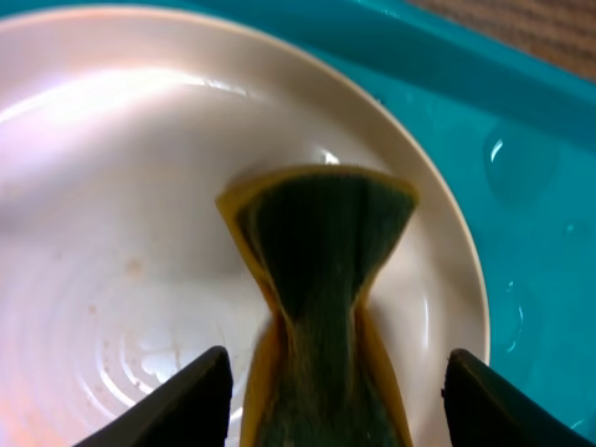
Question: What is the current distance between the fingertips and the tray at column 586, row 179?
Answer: 10.9 centimeters

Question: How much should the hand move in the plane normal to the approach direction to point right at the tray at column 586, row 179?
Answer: right: 8.6 centimeters, then up: 2.7 centimeters

